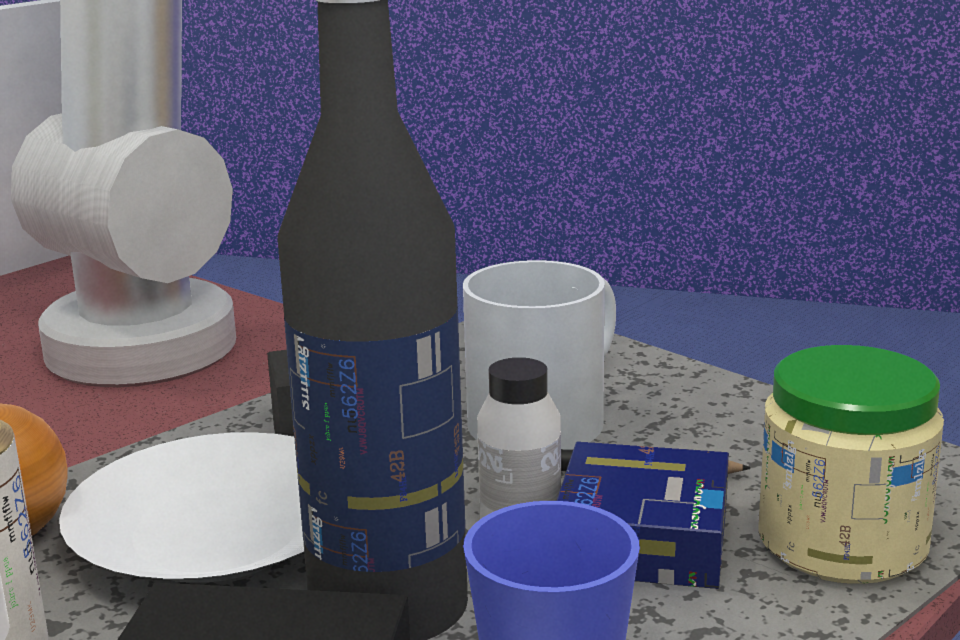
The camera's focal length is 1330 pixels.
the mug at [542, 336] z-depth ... 0.752 m.
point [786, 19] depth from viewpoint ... 2.793 m.
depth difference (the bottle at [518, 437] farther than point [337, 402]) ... 0.105 m.
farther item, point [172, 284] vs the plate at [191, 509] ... Point [172, 284].
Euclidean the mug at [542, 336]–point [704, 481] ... 0.132 m.
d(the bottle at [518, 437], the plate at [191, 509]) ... 0.188 m.
